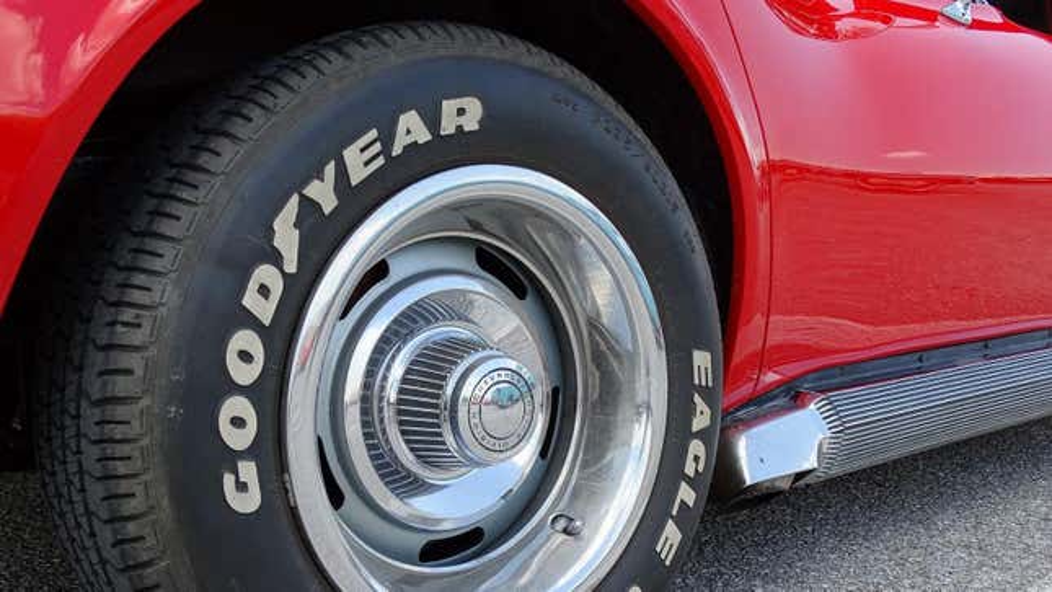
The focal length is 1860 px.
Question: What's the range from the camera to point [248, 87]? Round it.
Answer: In camera coordinates, point [248, 87] has a depth of 135 centimetres.

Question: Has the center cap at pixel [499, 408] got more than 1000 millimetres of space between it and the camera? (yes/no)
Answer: yes

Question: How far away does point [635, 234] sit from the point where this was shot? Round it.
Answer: Point [635, 234] appears at a camera distance of 157 centimetres.

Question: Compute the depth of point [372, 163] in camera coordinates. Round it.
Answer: Relative to the camera, point [372, 163] sits at a depth of 137 centimetres.

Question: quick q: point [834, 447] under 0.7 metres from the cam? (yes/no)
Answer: no

